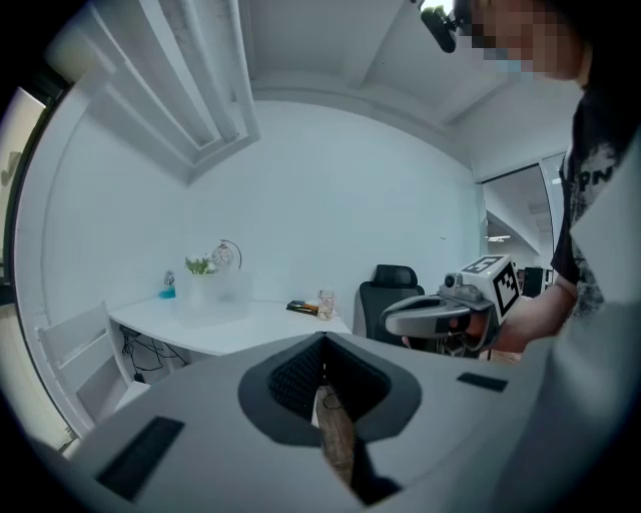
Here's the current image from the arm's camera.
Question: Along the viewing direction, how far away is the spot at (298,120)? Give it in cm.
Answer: Its depth is about 102 cm.

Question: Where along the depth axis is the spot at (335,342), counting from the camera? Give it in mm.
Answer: The spot at (335,342) sits about 94 mm away.

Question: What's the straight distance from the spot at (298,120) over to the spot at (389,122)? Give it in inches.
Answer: 37 in

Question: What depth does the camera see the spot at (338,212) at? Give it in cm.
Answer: I'd say 108 cm.

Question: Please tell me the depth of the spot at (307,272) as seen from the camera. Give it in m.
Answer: Looks like 1.05 m.

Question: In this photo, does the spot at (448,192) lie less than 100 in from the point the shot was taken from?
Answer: Yes

